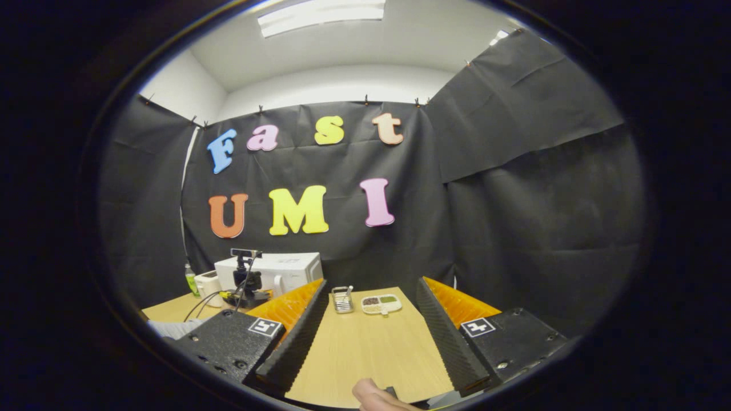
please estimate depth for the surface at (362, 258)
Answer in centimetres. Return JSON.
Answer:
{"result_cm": 98}
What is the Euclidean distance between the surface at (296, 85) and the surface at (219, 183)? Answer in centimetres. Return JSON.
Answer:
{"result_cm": 110}
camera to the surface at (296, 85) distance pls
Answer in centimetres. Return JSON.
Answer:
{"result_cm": 114}
